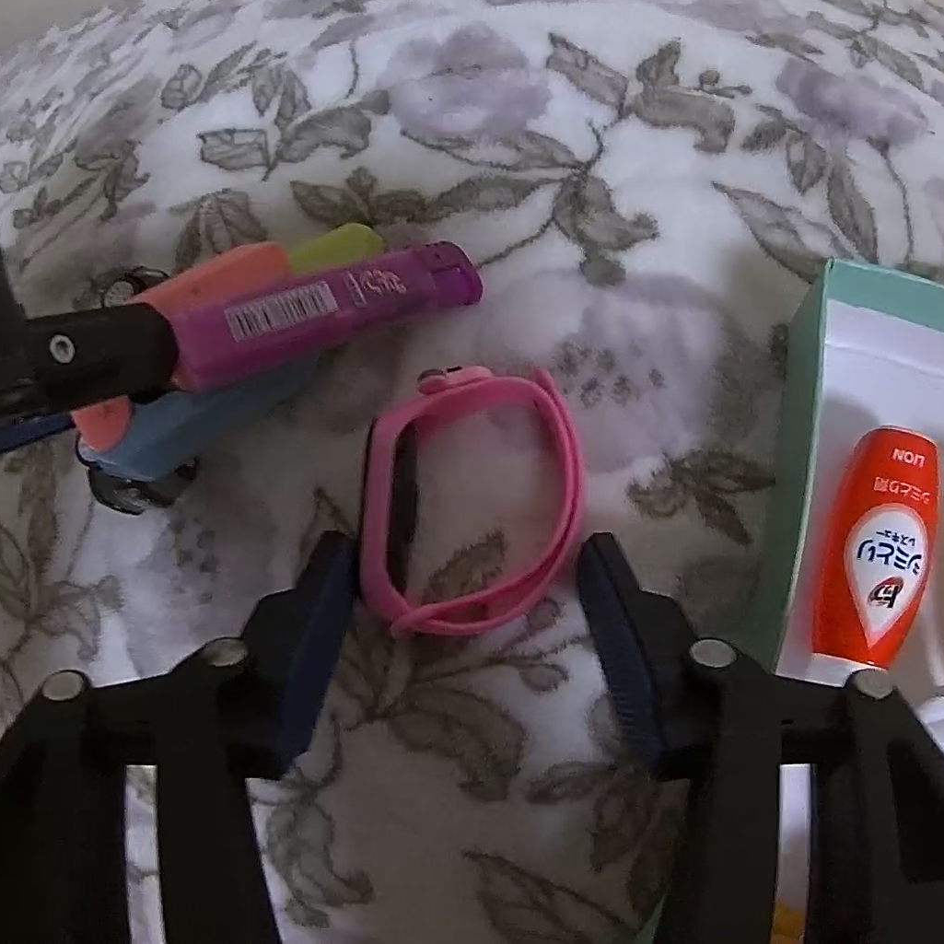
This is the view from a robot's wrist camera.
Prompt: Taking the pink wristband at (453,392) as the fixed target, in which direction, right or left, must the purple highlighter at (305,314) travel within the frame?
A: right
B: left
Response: A

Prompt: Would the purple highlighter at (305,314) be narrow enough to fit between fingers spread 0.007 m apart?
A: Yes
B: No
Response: B

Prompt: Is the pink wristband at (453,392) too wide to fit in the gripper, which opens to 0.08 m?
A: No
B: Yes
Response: A

